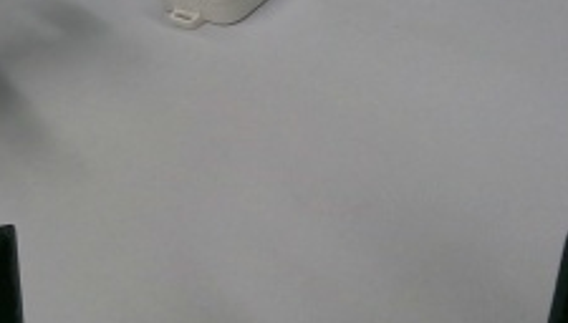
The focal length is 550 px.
Q: From this vantage point, how far off is the surface at [18, 112] in cm? Use a full sentence.
A: The distance from the camera to the surface at [18, 112] is 30.6 cm.
Q: How far off is the surface at [29, 198] from whoever took this picture in cm? Use a full sentence.
A: In this image, the depth of the surface at [29, 198] is roughly 25.0 cm.
Q: Using depth, how far is the surface at [18, 112] from the surface at [29, 198] in cm? Use a full sentence.
A: The surface at [18, 112] and the surface at [29, 198] sit about 7.8 cm from each other.
Q: Which one is more distant from the lens: the surface at [236, 304] or the surface at [460, 61]? Use a full sentence.
A: Between the surface at [236, 304] and the surface at [460, 61], the one lying at greater depth is the surface at [460, 61].
Q: Find the depth of the surface at [488, 76]. I need it in cm. Use a full sentence.
A: Measured from the camera, the surface at [488, 76] is 23.9 cm away.
Q: The surface at [488, 76] from the surface at [493, 165], distance in cm? Use a full sentence.
A: The segment joining the surface at [488, 76] and the surface at [493, 165] has a length of 5.0 cm.
Q: Estimate depth: the surface at [410, 170]. I need it in cm. Use a full sentence.
A: From the viewpoint of this photo, the surface at [410, 170] is 21.3 cm away.
Q: What's the distance to the surface at [493, 165] from the camera position in cm? Use a full sentence.
A: The camera is separated from the surface at [493, 165] by 20.6 cm.
